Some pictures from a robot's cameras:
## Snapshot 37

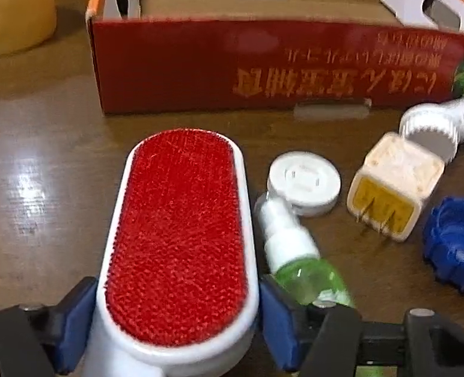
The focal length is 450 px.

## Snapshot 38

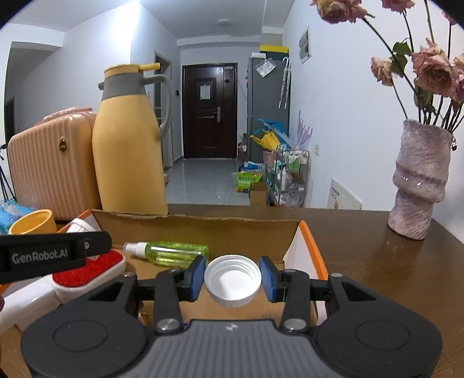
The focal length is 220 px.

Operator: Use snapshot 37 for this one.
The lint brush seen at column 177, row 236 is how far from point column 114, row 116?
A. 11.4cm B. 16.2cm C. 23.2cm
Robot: B
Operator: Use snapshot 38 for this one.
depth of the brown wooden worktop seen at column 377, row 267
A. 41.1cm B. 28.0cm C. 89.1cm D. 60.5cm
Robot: B
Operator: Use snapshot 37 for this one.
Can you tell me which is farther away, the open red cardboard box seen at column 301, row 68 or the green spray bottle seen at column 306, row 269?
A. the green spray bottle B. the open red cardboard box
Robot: B
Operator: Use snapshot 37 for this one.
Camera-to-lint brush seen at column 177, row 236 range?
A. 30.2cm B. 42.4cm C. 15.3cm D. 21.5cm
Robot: C
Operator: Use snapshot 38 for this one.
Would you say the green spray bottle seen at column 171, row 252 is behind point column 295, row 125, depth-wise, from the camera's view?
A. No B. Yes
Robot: A
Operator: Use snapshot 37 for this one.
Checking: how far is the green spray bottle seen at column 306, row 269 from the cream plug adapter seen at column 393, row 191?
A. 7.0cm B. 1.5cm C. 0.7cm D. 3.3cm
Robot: A
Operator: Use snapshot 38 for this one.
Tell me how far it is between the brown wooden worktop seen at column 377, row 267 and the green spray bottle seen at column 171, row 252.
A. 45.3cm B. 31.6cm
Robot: B
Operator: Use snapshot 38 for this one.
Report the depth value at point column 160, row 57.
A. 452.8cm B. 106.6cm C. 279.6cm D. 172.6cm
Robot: C
